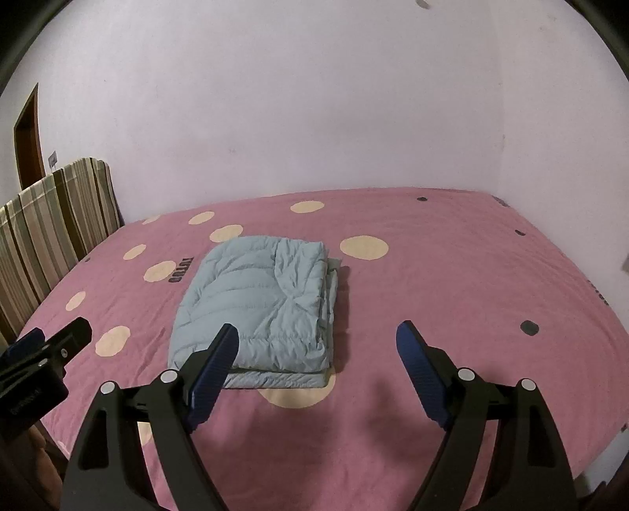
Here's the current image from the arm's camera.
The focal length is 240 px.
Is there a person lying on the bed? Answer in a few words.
No, nobody is lying there.

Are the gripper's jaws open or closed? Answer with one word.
Open

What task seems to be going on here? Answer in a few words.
Folding a quilted blanket or garment

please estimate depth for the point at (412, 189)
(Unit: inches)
about 33.6 inches

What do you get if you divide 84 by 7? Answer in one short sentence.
84 divided by 7 is 12.

